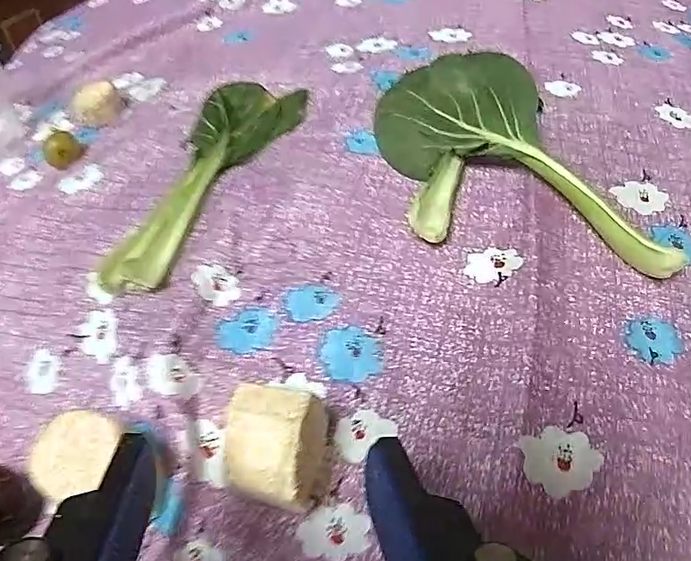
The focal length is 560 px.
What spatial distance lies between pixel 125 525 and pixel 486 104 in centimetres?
22.9

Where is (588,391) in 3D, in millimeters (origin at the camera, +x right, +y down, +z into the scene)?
(79, 34, 164)

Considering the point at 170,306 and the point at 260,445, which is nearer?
the point at 260,445

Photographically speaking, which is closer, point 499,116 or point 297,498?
point 297,498

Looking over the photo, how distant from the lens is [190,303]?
207mm

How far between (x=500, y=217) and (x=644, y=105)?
0.460 feet

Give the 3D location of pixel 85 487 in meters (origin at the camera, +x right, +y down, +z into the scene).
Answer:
(-0.069, 0.056, 0.130)

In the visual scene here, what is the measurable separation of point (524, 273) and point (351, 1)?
1.002ft

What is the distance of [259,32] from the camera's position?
38.1cm

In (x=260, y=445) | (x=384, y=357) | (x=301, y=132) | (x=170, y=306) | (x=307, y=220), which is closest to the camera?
(x=260, y=445)

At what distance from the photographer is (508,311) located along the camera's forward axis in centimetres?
18.6

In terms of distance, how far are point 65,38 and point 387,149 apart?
15.76 inches

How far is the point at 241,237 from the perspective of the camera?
0.754 feet

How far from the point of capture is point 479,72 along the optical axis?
25.1 centimetres

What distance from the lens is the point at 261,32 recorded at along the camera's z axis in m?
0.381

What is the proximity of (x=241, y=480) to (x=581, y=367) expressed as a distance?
11.3 cm

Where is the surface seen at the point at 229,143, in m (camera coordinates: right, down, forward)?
(-0.057, -0.070, 0.270)

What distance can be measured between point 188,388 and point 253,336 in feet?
0.097

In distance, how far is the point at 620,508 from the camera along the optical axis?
137mm

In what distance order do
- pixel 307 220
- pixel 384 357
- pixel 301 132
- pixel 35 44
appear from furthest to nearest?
pixel 35 44
pixel 301 132
pixel 307 220
pixel 384 357

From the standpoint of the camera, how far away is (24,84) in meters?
0.403

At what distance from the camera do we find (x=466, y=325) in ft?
0.608

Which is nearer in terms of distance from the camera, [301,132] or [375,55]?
[301,132]
